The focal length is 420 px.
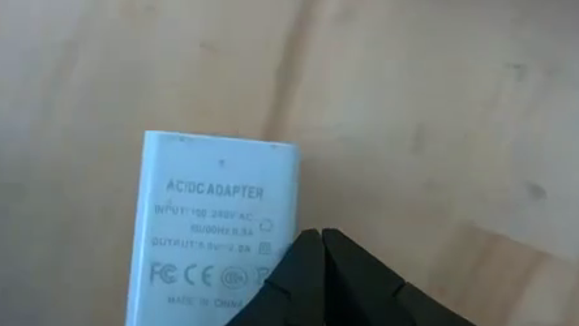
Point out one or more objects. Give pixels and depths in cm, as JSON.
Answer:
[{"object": "white rectangular adapter", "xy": [205, 228], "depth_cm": 9.2}, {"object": "wooden table", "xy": [476, 128], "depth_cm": 12.2}]

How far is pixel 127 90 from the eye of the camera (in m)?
0.110

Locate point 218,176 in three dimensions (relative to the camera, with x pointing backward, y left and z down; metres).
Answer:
(-0.094, 0.016, 0.003)

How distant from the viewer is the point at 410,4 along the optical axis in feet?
0.394

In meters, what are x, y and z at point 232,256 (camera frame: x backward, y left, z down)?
(-0.092, 0.012, 0.020)

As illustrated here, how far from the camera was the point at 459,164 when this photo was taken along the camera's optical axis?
121 mm

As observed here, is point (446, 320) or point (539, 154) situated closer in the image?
point (446, 320)

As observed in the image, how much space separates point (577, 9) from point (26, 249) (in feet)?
0.552

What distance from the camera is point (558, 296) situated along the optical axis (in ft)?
0.408

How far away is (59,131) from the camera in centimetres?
10.7

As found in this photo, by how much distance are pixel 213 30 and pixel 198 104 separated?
20 mm

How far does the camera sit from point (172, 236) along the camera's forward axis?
0.298 ft

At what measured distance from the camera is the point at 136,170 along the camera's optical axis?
0.360 ft

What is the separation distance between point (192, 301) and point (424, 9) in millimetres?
99

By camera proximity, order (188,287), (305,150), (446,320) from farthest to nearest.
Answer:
(305,150) > (188,287) > (446,320)

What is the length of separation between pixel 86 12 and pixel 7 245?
0.208 feet

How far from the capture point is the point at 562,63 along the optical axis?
12.5 cm

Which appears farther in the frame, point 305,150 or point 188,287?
point 305,150
